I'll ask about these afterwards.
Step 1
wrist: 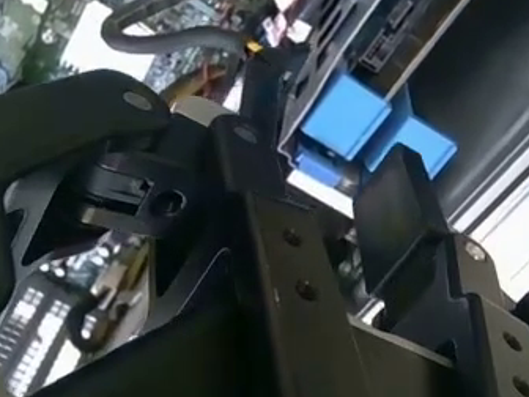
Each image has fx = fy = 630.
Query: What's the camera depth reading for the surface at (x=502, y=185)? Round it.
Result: The surface at (x=502, y=185) sits about 21 centimetres away.
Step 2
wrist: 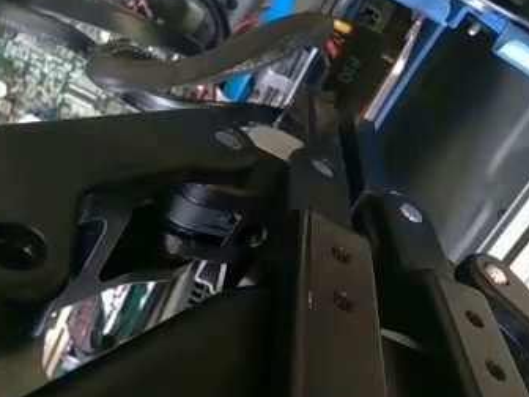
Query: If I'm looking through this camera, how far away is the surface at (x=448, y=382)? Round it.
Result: Its depth is about 8 centimetres.
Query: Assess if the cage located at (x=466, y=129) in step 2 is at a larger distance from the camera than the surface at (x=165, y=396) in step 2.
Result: Yep
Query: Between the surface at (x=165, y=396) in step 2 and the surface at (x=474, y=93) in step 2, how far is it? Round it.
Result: About 19 centimetres apart.
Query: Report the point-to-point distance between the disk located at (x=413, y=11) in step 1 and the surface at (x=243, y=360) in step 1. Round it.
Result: Best guess: 15 centimetres.
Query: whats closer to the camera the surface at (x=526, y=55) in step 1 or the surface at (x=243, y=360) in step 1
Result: The surface at (x=243, y=360) in step 1 is the nearer one.
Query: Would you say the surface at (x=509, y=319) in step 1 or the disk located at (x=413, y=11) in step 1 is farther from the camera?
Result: The disk located at (x=413, y=11) in step 1 is further.
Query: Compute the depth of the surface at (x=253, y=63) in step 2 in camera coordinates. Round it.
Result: The depth is 15 centimetres.
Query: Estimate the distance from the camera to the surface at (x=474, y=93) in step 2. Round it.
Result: Estimated at 23 centimetres.
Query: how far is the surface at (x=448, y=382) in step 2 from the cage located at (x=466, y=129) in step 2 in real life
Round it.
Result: I get 16 centimetres.
